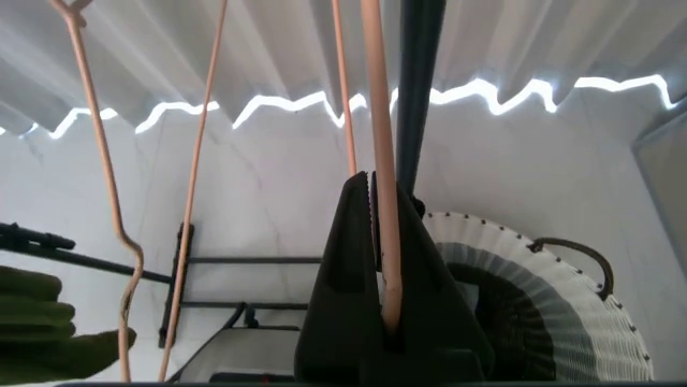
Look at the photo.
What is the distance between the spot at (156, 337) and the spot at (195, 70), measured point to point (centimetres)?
85
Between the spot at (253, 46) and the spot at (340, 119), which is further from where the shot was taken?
spot at (340, 119)
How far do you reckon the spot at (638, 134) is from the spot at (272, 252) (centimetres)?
128
